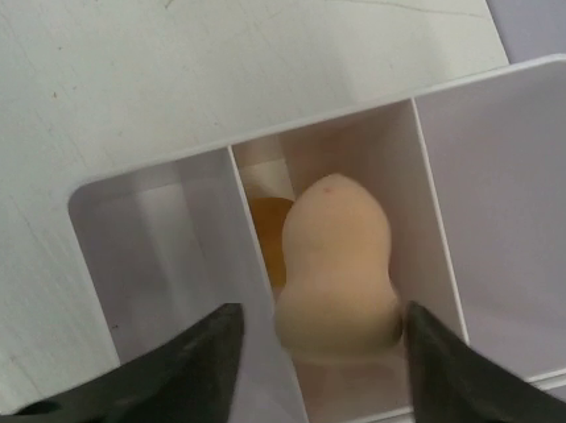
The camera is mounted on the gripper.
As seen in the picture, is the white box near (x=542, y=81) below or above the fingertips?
The white box near (x=542, y=81) appears above the fingertips in the picture.
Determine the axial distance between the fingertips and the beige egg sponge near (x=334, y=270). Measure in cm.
Approximately 1.2cm.
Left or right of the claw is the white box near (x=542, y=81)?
Right, that's it.
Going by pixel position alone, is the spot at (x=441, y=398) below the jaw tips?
Yes.
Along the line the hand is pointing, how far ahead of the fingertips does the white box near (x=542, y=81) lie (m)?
The white box near (x=542, y=81) is 0.059m ahead.
